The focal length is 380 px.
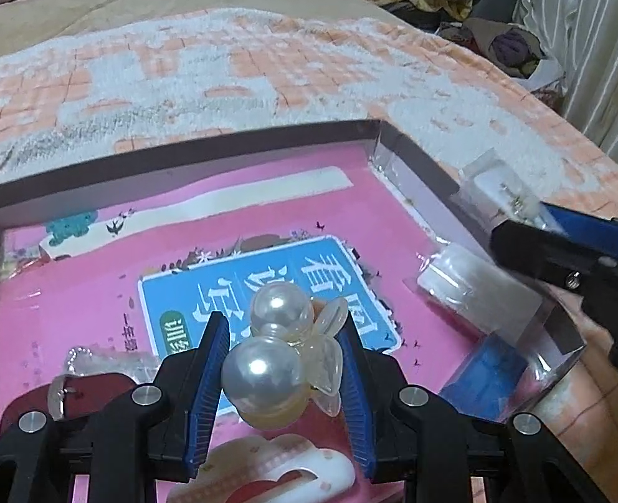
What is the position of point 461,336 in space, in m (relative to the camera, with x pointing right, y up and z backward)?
(0.090, -0.050, -0.208)

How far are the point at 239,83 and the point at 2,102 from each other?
0.930ft

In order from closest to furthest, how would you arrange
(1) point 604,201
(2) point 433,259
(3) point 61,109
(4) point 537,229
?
(4) point 537,229 → (2) point 433,259 → (3) point 61,109 → (1) point 604,201

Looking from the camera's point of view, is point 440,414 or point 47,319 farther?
point 47,319

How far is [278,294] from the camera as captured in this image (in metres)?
0.12

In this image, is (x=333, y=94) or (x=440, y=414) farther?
(x=333, y=94)

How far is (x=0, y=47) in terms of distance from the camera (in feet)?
1.46

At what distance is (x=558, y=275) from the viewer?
114 millimetres

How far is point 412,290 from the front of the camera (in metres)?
0.23

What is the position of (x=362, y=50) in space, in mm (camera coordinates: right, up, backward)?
(84, 298, -514)

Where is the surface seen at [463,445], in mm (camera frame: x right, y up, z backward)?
(31, -38, -65)

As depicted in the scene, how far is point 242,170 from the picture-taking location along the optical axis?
26.4 cm

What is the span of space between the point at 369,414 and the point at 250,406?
1.40 inches

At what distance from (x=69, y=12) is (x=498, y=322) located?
91.9 cm

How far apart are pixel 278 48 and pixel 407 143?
0.30 metres

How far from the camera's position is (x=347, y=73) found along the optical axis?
0.44m

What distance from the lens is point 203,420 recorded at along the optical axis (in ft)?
0.26

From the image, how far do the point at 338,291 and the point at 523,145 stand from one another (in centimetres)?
32.6

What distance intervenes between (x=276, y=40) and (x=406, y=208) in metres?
0.38

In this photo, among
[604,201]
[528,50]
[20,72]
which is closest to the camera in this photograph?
[604,201]

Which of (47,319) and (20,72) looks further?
(20,72)

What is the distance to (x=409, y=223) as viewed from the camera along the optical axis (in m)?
0.27

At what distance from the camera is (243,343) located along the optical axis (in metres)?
0.10
